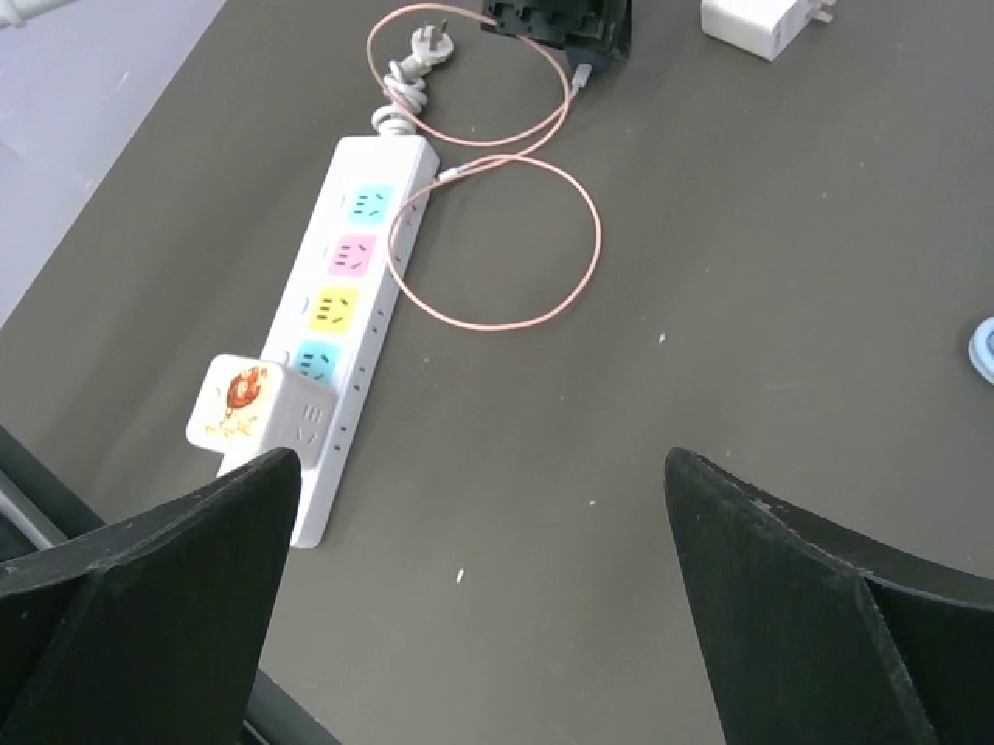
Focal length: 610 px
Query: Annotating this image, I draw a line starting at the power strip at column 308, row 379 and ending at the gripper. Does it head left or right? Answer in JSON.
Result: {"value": "right"}
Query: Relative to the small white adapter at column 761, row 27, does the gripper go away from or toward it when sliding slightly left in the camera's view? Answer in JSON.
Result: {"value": "away from"}
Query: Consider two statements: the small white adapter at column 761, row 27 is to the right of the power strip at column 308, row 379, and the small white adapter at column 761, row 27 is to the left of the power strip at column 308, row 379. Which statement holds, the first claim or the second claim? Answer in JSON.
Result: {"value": "the first claim"}
